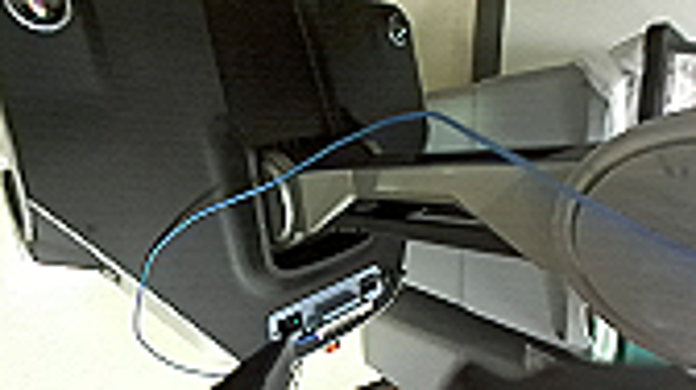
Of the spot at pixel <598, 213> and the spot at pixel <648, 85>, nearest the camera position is the spot at pixel <598, 213>.
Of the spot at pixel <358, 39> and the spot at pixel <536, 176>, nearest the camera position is the spot at pixel <536, 176>.
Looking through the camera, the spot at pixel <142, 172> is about 42.4 cm away.
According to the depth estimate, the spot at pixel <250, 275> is 48.5 cm from the camera.
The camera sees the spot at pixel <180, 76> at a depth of 45.2 cm.
